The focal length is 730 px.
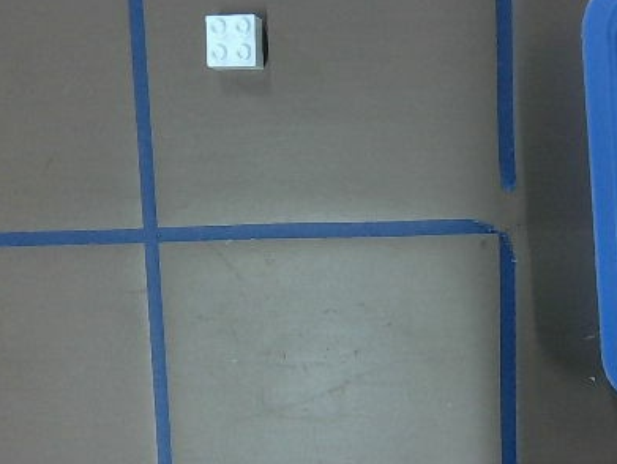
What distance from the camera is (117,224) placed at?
519mm

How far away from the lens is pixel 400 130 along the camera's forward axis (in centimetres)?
47.3

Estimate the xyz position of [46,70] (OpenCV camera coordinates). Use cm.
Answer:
(-17.8, -11.1, 51.6)

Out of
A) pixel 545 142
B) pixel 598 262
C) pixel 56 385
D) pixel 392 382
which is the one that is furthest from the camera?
pixel 56 385

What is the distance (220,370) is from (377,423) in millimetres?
116

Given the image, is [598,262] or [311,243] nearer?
[598,262]

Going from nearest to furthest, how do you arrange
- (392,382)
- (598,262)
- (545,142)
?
(598,262), (545,142), (392,382)

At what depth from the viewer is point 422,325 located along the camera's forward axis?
1.586 feet

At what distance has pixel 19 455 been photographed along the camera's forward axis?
1.815ft

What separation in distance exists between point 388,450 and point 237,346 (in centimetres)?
12.7

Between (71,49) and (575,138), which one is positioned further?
(71,49)

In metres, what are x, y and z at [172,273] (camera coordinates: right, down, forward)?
(-0.093, 0.029, 0.514)

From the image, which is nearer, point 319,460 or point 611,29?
point 611,29

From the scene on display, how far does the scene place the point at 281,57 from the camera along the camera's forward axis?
0.483 meters

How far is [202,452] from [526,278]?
25.7cm

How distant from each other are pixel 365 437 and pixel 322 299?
101mm

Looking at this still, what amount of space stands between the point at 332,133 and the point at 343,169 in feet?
0.082

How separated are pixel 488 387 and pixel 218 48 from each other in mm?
286

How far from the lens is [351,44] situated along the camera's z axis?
0.473 metres

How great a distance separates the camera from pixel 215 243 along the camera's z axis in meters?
0.506

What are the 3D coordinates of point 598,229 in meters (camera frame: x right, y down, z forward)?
(0.173, -0.001, 0.422)

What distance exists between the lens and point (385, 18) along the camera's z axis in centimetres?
46.7

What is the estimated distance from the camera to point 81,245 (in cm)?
52.5
